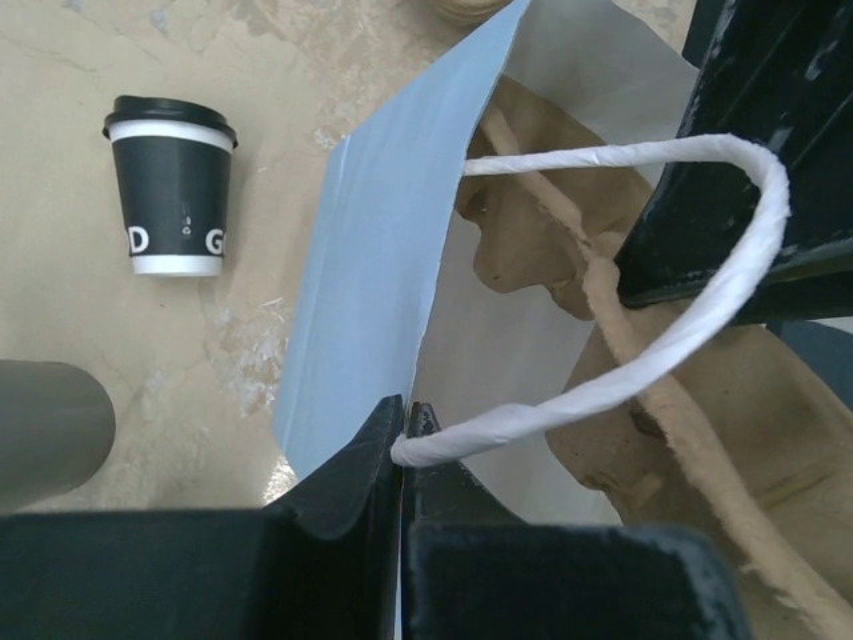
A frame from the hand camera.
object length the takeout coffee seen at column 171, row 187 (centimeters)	12
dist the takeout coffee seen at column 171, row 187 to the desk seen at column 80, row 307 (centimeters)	14
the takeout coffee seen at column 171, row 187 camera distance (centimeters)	36
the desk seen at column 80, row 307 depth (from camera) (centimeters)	42
